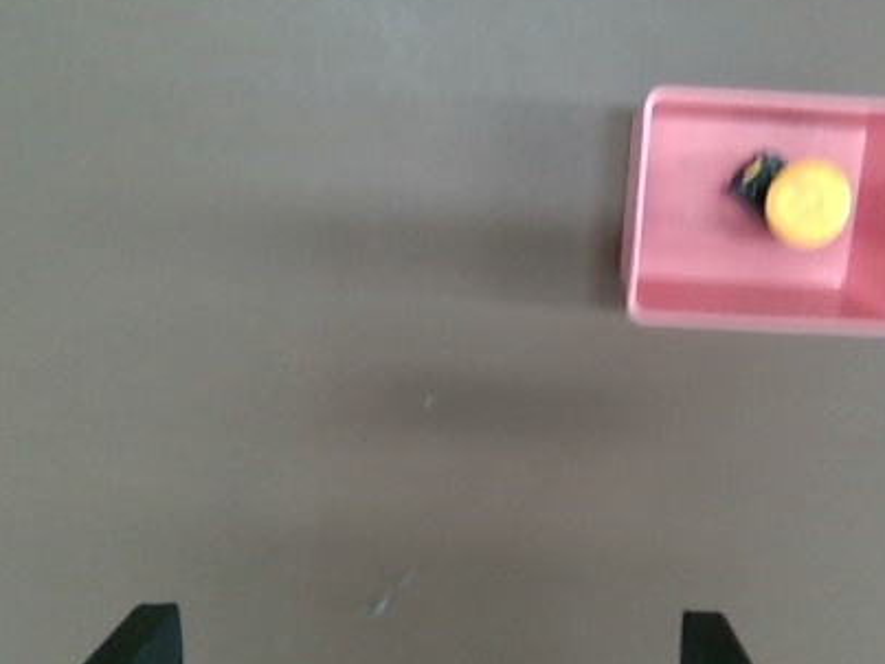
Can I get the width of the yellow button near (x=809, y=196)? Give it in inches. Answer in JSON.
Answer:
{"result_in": 1.6}
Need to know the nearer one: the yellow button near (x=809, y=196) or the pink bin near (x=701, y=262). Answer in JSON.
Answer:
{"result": "yellow button"}
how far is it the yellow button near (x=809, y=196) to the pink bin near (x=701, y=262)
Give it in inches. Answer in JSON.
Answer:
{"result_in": 3.8}
